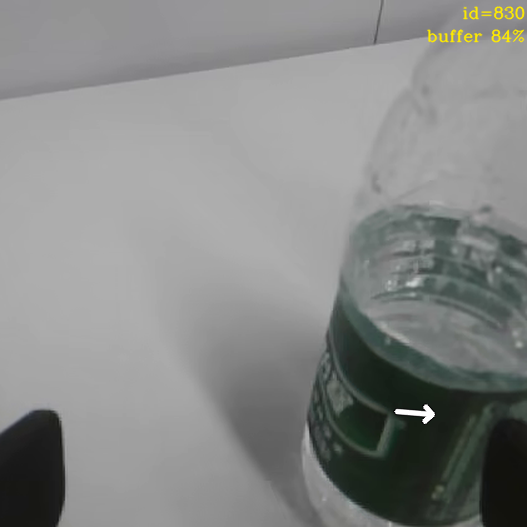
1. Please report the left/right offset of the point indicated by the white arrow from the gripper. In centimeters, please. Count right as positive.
3.3
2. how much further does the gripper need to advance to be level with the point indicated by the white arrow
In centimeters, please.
1.3
